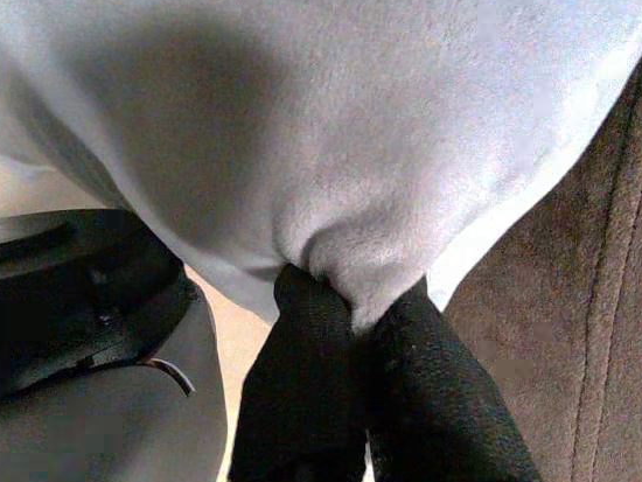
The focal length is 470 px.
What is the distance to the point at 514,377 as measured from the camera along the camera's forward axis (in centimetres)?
20.6

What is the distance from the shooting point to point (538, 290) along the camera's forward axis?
18.3cm

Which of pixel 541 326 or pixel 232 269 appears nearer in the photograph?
pixel 232 269

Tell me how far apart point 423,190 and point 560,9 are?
32 mm

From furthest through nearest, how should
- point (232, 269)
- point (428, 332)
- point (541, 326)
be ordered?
point (541, 326), point (232, 269), point (428, 332)

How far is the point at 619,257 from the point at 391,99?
0.416 ft

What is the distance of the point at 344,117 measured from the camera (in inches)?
2.70

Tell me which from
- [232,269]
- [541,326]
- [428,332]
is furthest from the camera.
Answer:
[541,326]

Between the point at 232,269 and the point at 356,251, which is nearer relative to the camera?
the point at 356,251

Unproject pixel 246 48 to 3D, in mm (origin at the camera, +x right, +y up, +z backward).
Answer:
(-11, 28, -69)

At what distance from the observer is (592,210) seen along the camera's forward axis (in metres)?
0.158

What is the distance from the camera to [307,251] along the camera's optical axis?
75 mm

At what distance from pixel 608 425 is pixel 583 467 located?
0.027 m

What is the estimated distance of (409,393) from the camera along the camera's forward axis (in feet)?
0.201

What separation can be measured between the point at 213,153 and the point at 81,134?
6.9 cm

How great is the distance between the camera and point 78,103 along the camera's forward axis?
119mm

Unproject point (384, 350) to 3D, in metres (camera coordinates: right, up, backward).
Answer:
(0.009, -0.015, -0.067)

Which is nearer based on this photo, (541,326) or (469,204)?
(469,204)

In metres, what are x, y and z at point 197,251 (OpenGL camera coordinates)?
(-0.030, -0.003, -0.114)

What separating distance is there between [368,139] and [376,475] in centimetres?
4.8

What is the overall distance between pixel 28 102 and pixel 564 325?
198 mm

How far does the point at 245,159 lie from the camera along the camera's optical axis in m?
0.076

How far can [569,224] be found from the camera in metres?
0.166
